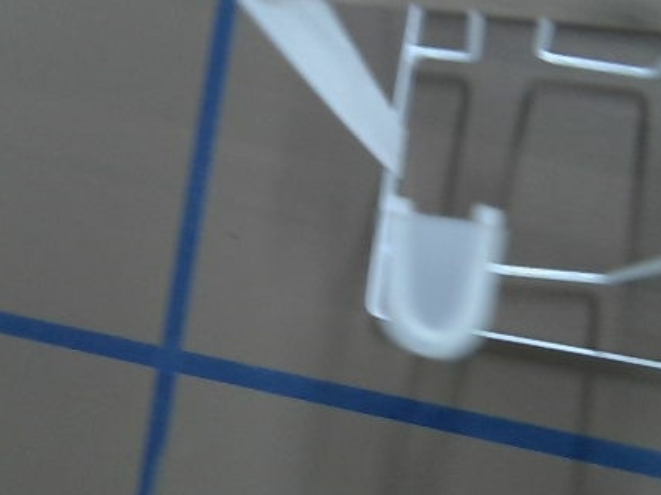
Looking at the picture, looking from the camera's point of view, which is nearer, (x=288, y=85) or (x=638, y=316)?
(x=638, y=316)

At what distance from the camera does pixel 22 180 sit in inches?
13.28

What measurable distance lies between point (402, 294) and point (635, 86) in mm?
188

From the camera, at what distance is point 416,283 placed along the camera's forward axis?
126 mm

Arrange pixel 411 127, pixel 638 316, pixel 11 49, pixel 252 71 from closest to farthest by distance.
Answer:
pixel 638 316, pixel 411 127, pixel 252 71, pixel 11 49

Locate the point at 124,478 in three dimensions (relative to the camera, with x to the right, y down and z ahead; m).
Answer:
(-0.089, 0.100, 0.314)

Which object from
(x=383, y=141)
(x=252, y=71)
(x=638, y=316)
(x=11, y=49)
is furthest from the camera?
(x=11, y=49)

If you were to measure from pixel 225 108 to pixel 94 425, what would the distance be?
0.15 metres

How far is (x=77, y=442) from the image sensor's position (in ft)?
1.05

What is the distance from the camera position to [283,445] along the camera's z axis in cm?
29.7

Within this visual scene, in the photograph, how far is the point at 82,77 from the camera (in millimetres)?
333

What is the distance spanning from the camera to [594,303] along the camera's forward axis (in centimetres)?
26.8

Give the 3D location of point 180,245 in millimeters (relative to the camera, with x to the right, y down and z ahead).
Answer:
(-65, -1, 315)

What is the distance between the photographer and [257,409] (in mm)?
301

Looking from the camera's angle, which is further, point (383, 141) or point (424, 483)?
point (424, 483)

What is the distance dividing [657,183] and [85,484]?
0.27 m

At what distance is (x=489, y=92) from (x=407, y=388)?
0.12 metres

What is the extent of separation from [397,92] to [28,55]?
17.7 centimetres

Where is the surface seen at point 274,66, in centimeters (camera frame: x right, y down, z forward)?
(-2.4, -7.7, 30.9)

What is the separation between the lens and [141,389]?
31.5cm

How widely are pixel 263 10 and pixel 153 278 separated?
21.0cm

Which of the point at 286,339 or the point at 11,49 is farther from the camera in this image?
the point at 11,49

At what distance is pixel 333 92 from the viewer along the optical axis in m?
0.17
